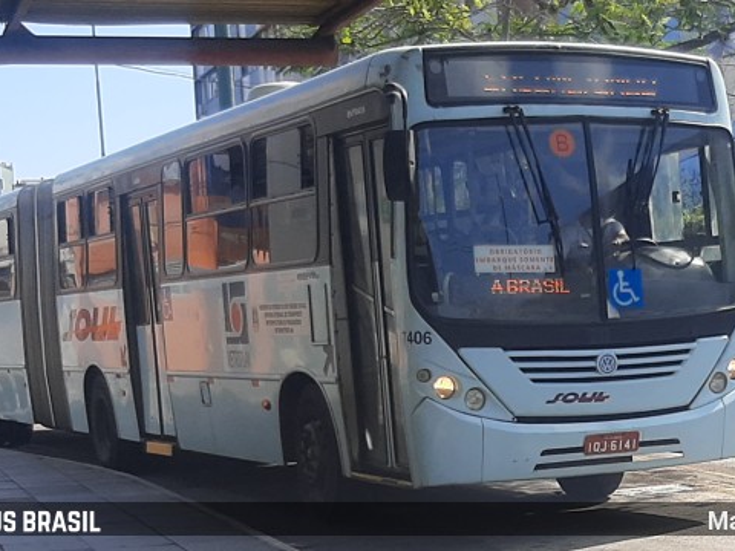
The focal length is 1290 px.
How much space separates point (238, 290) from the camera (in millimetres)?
10930

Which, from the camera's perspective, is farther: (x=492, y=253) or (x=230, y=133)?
(x=230, y=133)

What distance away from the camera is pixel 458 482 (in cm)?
814

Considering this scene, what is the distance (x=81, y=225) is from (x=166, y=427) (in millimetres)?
3384

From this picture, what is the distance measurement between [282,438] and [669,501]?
3109 millimetres

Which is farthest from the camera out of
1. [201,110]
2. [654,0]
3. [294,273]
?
[201,110]

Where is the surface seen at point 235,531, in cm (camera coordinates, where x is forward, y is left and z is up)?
(976, 100, -194)

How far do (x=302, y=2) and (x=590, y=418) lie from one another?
454 cm

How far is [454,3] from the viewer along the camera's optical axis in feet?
54.9

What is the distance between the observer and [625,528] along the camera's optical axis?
9.15m

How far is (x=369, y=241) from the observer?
884 centimetres

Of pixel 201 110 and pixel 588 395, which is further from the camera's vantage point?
pixel 201 110

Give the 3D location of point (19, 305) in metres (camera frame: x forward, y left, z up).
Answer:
(17.37, 4.70, -0.40)

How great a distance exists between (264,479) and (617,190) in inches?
230

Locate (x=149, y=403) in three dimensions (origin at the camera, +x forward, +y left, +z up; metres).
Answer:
(13.27, 2.24, -1.32)

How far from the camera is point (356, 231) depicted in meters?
9.09

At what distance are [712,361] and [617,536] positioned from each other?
136 cm

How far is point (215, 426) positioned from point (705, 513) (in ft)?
14.4

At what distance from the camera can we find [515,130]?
863 cm

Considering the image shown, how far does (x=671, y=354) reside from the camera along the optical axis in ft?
28.7

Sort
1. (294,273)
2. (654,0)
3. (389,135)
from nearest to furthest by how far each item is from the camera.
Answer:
1. (389,135)
2. (294,273)
3. (654,0)

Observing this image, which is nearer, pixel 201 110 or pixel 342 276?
pixel 342 276

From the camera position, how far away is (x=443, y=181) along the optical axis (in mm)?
8473
